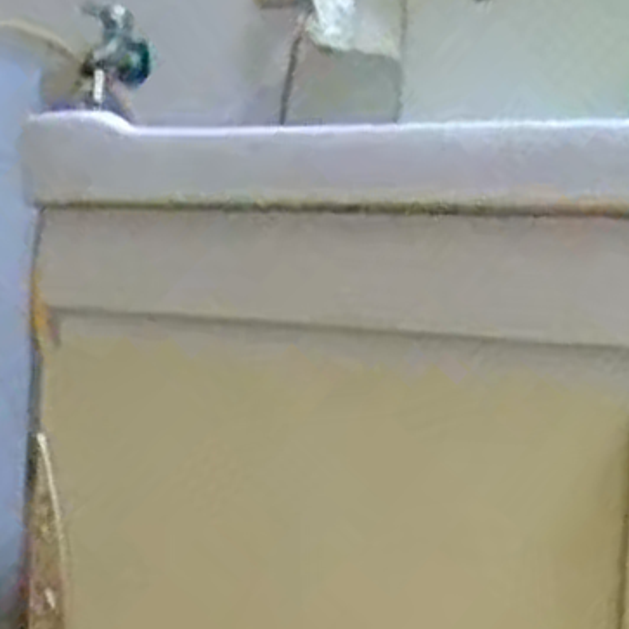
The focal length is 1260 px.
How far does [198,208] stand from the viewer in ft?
2.33

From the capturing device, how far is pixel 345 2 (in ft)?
3.54

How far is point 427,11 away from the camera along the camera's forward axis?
118.0cm

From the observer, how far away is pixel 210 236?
705 mm

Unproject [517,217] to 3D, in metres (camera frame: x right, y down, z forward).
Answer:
(0.096, -0.046, 0.603)

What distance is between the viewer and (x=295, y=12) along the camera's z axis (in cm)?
121.4

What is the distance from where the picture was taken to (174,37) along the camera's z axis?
134.3 centimetres

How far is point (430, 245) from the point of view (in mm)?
633

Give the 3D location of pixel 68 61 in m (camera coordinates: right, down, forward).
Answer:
(-0.251, -0.256, 1.333)

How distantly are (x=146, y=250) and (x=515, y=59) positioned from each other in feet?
1.75

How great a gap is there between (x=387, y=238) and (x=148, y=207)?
6.22 inches

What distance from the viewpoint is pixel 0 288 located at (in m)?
1.26

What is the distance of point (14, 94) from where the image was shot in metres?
1.31

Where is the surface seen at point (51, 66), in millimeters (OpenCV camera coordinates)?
(-269, -252, 1336)
